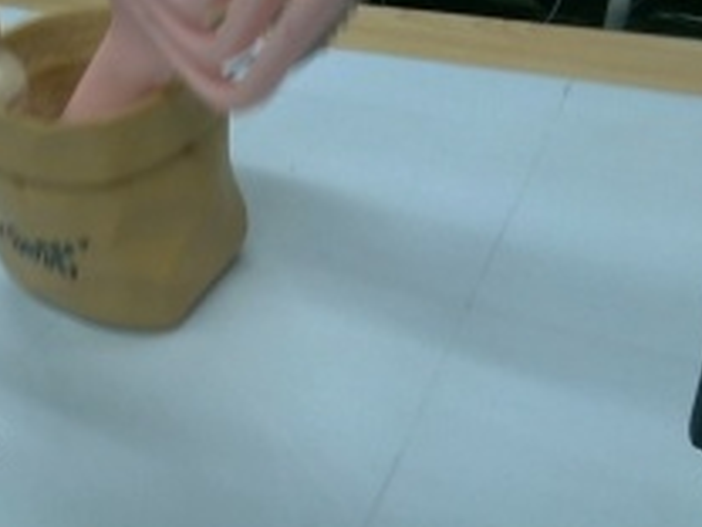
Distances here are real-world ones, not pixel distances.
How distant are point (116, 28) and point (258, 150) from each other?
117 millimetres

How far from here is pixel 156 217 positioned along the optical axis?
0.199m

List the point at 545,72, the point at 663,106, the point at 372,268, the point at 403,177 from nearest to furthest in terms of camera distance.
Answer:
the point at 372,268, the point at 403,177, the point at 663,106, the point at 545,72

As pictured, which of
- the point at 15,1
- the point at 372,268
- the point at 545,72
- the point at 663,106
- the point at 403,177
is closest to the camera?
the point at 372,268

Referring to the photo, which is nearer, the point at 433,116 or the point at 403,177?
the point at 403,177

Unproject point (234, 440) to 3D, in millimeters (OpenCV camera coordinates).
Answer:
(-31, 48, 194)

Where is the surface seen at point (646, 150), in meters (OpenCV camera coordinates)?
(0.110, -0.042, 0.290)

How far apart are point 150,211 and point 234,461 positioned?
0.071 m

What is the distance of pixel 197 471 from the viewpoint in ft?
0.612

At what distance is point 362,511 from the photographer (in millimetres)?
178

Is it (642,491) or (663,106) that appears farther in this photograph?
(663,106)

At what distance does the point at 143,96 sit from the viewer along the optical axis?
7.45 inches

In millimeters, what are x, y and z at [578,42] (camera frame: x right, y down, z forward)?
(117, -115, 398)

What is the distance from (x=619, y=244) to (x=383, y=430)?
107mm

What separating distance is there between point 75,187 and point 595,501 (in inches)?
5.93

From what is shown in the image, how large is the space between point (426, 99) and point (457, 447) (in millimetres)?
181

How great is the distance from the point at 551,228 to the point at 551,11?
1.515 metres

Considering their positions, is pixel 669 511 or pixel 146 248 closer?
pixel 669 511

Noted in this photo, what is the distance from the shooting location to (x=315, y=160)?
294 millimetres

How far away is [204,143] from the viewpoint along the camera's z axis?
20.2cm

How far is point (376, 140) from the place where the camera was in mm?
304

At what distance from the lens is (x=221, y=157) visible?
0.216 meters

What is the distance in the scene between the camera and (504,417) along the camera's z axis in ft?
0.650
